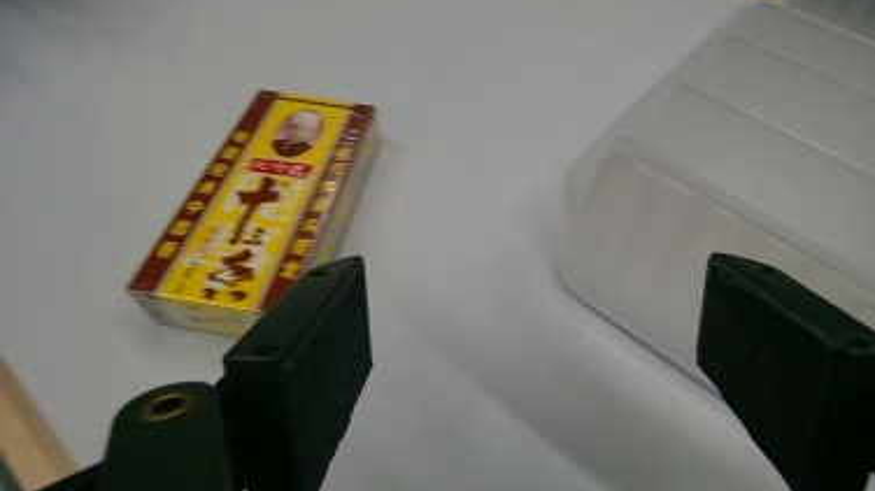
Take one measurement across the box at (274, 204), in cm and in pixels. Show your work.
True size ~ 12.0 cm
Edges: (192, 327), (342, 103)
Size in the image = sqrt((342 - 192)**2 + (327 - 103)**2) = 270 px
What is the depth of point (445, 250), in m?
0.229
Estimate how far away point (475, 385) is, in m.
0.193
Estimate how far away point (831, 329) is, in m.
0.067
